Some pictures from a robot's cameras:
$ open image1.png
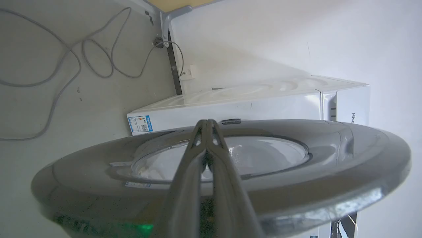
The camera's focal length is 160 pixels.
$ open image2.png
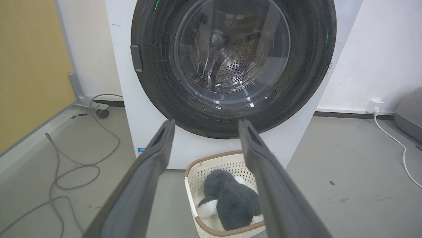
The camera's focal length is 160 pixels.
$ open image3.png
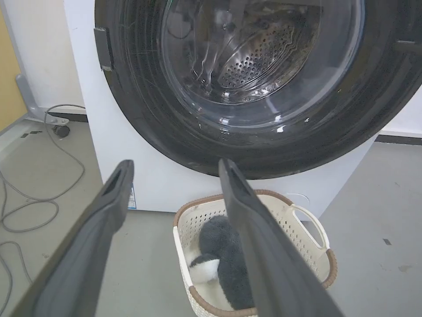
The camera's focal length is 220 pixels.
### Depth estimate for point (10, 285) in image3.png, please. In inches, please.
16.8

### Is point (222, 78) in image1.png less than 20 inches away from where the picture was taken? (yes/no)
No.

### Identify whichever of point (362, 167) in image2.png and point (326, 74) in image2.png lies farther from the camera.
point (362, 167) in image2.png

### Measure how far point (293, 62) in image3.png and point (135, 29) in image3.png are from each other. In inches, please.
11.9

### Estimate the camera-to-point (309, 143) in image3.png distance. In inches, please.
17.5

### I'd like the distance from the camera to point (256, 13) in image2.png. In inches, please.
15.6

